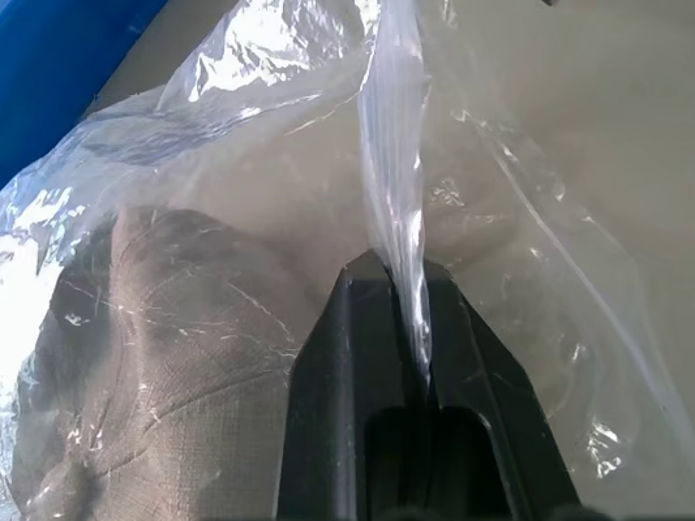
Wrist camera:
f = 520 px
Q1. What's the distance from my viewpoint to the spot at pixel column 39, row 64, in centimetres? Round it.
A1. 30 cm

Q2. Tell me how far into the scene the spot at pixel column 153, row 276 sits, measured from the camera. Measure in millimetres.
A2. 111 mm

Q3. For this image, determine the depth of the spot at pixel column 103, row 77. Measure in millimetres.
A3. 328 mm

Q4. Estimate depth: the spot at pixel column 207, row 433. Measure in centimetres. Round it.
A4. 9 cm

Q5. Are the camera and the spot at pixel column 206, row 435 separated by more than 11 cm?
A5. No

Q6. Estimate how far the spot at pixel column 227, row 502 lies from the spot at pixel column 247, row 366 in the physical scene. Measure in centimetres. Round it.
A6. 2 cm

